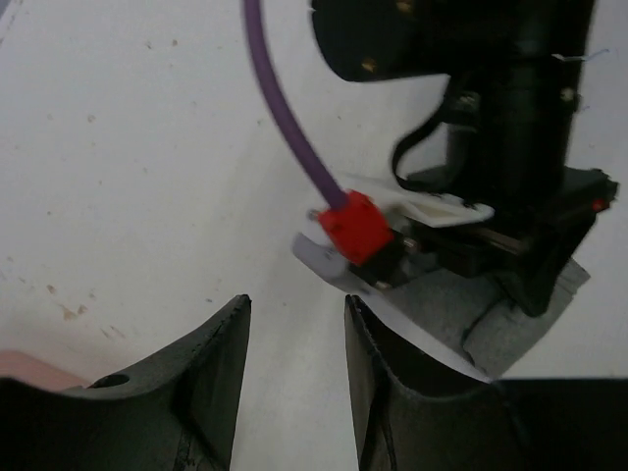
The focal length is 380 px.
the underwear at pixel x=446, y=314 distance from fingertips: 16 centimeters.
